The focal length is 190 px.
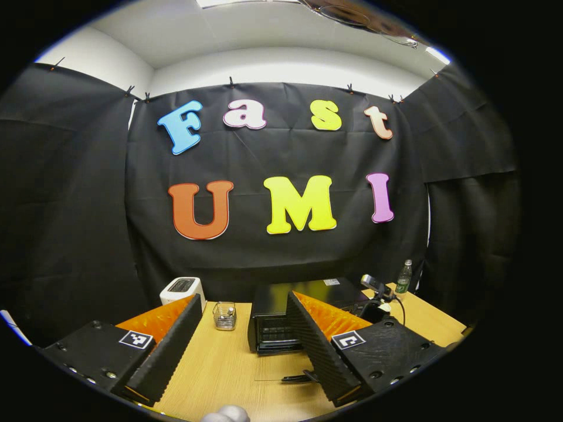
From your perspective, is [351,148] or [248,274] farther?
[351,148]

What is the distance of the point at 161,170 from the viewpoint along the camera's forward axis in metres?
0.720

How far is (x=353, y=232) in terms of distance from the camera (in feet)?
2.726

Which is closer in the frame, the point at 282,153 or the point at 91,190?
the point at 91,190

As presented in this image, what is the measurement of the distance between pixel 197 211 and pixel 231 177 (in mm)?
227

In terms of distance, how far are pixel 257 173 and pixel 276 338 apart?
2.344ft

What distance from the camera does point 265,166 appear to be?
0.810m

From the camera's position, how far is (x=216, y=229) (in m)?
0.747

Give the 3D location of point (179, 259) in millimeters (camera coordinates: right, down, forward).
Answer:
(-439, 245, 708)

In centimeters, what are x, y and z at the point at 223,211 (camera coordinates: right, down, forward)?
(-24.2, 0.4, 75.9)

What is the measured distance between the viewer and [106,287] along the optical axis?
0.453m

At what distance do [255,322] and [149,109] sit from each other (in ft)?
4.007

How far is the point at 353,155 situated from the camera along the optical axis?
0.881 meters

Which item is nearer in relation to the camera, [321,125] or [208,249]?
[208,249]

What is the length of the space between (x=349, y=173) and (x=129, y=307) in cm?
129.2

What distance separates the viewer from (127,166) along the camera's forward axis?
0.662 meters

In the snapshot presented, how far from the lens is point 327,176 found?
0.856 m

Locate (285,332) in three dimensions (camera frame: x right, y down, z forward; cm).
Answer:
(3.0, 39.8, 43.8)

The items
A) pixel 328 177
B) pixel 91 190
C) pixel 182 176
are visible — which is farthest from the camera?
pixel 328 177

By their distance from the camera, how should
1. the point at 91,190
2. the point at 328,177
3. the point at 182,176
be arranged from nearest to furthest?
the point at 91,190, the point at 182,176, the point at 328,177

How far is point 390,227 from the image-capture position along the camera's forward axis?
34.50 inches

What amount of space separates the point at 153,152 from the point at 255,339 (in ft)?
3.140

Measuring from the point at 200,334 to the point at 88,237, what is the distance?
1.966ft
